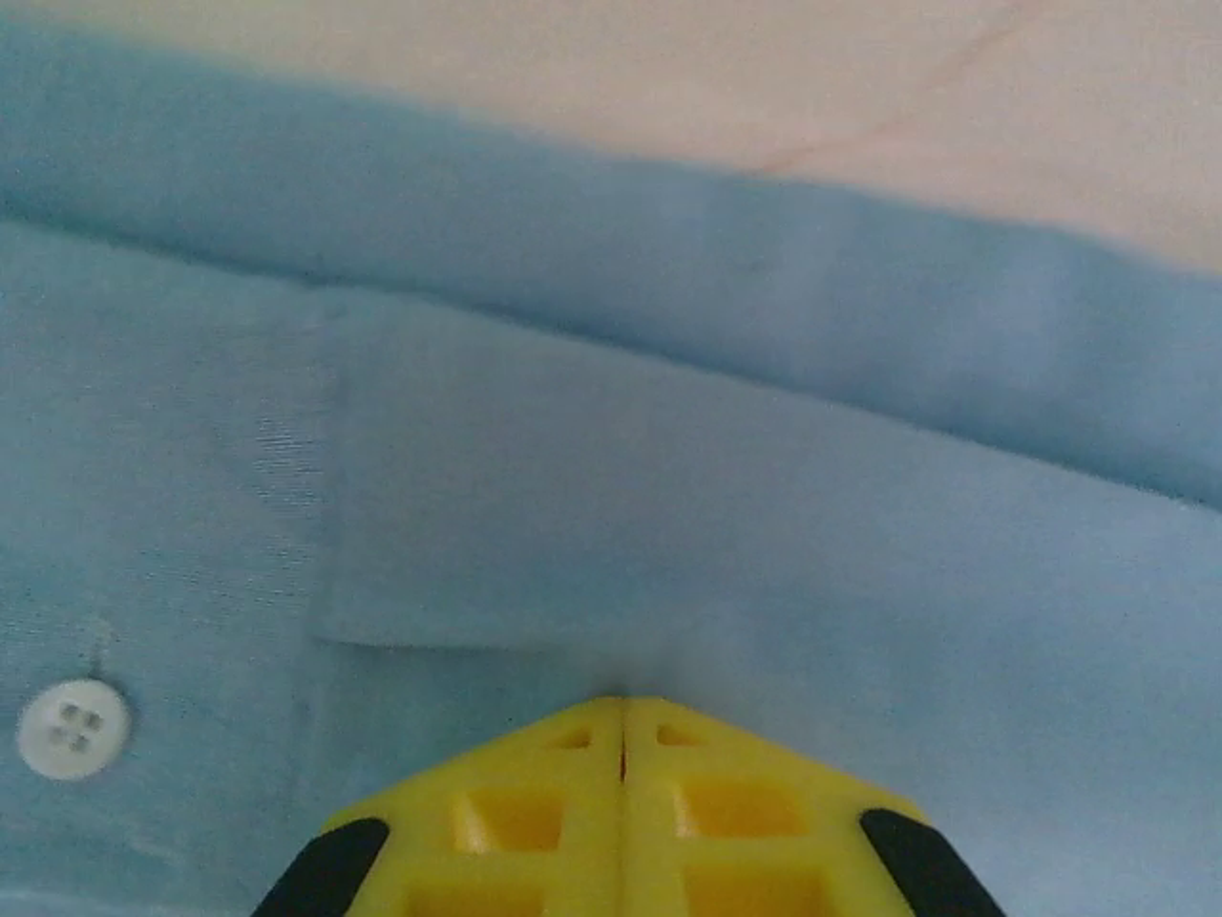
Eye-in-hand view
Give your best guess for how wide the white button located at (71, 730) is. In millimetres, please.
13
